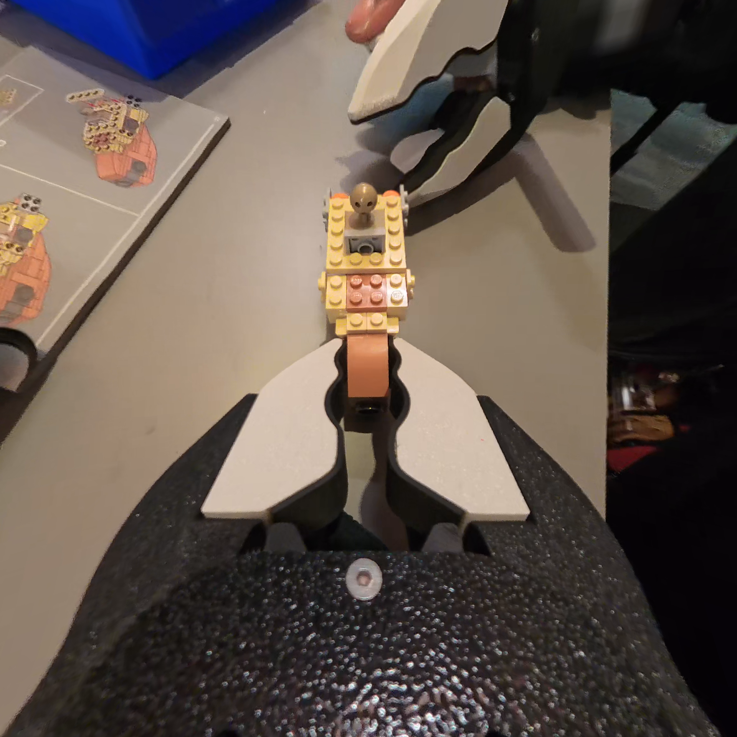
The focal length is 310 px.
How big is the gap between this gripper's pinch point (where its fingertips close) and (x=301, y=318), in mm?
47

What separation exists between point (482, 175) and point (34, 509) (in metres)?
0.312

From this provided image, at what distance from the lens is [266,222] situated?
184 mm

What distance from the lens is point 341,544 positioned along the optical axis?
13.6 cm

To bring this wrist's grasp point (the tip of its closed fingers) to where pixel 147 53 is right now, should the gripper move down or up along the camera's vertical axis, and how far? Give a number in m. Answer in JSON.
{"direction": "up", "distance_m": 0.183}

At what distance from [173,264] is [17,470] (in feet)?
0.367

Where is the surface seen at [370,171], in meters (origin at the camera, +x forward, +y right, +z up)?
(0.212, 0.001, 0.135)

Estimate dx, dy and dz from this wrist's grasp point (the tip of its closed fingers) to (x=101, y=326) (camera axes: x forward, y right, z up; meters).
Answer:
(0.007, -0.129, 0.010)

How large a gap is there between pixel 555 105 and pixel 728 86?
11.7cm

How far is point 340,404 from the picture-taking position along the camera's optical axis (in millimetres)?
106

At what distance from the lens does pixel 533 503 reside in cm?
6.4

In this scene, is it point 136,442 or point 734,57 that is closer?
point 136,442

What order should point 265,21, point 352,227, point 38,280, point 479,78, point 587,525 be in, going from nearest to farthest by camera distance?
1. point 587,525
2. point 352,227
3. point 38,280
4. point 479,78
5. point 265,21

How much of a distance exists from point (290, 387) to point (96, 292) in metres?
0.129

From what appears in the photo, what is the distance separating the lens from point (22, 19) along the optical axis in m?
0.204

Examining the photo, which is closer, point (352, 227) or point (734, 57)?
point (352, 227)

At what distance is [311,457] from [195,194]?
187 mm

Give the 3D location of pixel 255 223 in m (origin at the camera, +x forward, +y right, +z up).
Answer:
(0.183, -0.067, 0.086)

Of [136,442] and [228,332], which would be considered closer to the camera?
[136,442]

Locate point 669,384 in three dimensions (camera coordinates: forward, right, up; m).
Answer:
(0.188, 0.183, -0.010)

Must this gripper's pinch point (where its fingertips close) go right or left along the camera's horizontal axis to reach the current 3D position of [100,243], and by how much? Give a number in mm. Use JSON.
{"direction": "left", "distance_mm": 137}

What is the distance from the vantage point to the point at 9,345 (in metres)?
0.130

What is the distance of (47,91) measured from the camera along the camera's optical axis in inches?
7.29

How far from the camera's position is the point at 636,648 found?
4.5 centimetres

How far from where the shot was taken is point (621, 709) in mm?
38

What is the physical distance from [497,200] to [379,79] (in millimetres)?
126

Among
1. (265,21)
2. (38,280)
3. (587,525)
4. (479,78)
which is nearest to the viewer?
(587,525)
